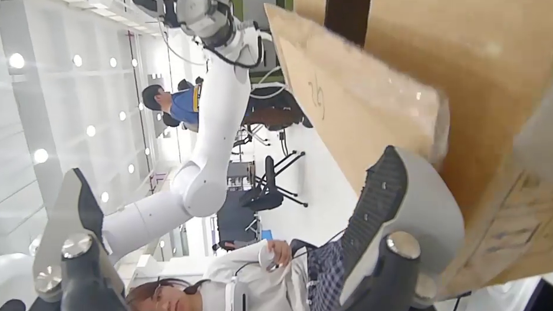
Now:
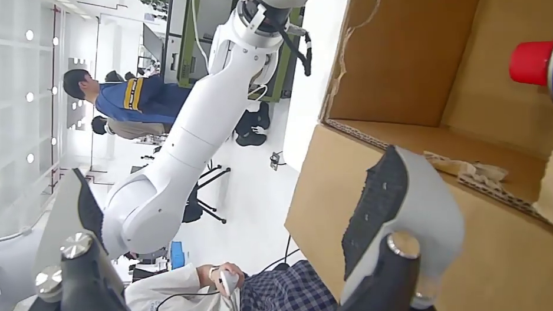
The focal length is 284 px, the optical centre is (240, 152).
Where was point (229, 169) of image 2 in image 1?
[303, 153]
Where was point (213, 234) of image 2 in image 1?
[296, 218]
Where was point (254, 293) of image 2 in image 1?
[319, 260]
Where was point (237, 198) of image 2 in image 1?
[315, 182]
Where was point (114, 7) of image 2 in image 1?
hidden
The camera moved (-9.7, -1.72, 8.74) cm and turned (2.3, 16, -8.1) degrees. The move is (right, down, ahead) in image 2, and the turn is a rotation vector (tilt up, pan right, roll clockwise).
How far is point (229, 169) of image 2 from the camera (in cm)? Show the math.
Same point in image 1: (303, 153)
Lens distortion: small
With the camera's turn undone = (303, 153) rotated by (-2.3, -16, 8.1) degrees = (221, 167)
Parallax in x = 221 - 229 = -8 px, too small to triangulate
Depth by eye ≈ 318.7 cm
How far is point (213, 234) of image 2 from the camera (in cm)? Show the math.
Same point in image 1: (296, 218)
Lens distortion: small
With the camera's turn undone = (296, 218) rotated by (-2.3, -16, 8.1) degrees = (206, 231)
Parallax in x = 206 - 213 = -7 px, too small to triangulate
Depth by eye ≈ 349.4 cm
